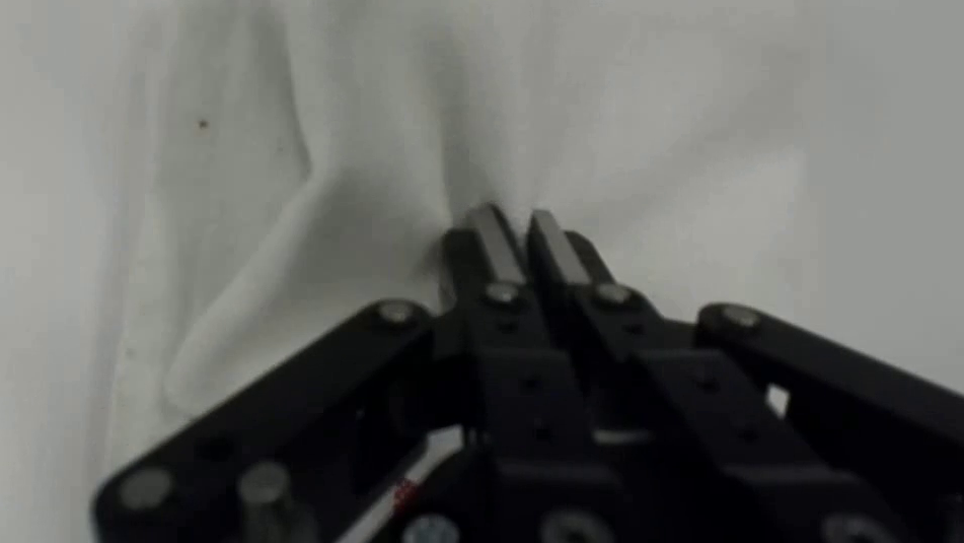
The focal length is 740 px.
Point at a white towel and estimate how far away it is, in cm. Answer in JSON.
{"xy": [487, 49], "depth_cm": 16.4}
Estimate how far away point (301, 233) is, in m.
0.16
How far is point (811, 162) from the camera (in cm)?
19.8
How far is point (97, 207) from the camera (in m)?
0.19
